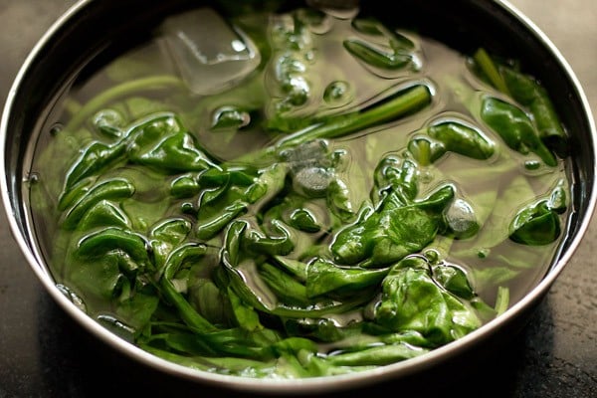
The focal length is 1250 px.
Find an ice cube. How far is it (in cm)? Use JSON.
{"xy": [209, 51], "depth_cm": 53.9}
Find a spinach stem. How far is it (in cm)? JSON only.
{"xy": [122, 92], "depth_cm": 52.5}
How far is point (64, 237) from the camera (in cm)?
47.5
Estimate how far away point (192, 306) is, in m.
0.455
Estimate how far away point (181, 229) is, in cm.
47.3
